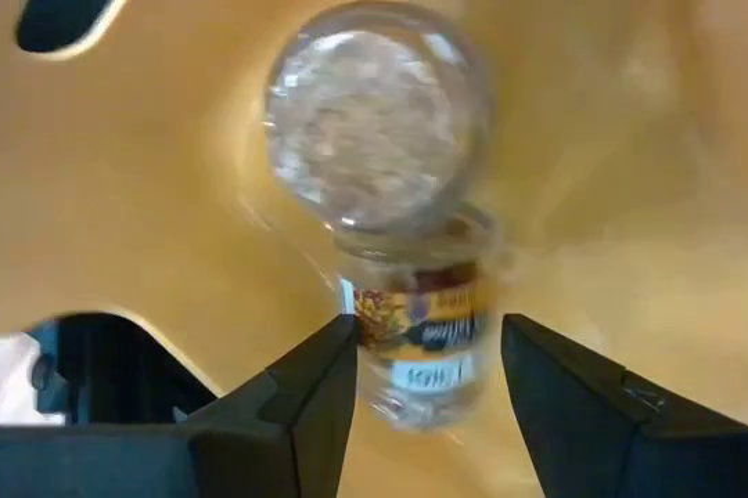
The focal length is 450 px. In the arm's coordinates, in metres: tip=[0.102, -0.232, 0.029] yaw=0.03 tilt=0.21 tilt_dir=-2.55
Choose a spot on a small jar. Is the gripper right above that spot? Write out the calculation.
Small jar: pixel (414, 345)
Going straight down, the gripper lands at: (431, 331)
Error right in the picture ~ -0.004 m
Error up in the picture ~ -0.003 m
Picture right, in the arm's axes = (cos(yaw), sin(yaw)) = (cos(0.03), sin(0.03)) = (1.000, 0.030)
Picture up, in the arm's axes = (-sin(yaw), cos(yaw)) = (-0.030, 1.000)
Move = error right * picture right + error up * picture up = -0.004 * (1.000, 0.030) + (-0.003) * (-0.030, 1.000) = (-0.004, -0.003) m
Goal = tip + move = (0.102, -0.232) + (-0.004, -0.003) = (0.098, -0.235) m
Length of the move = sqrt((-0.004)**2 + (-0.003)**2) = 0.005 m
Lined up (within 0.02 m)? 0.005 < 0.02, so yes
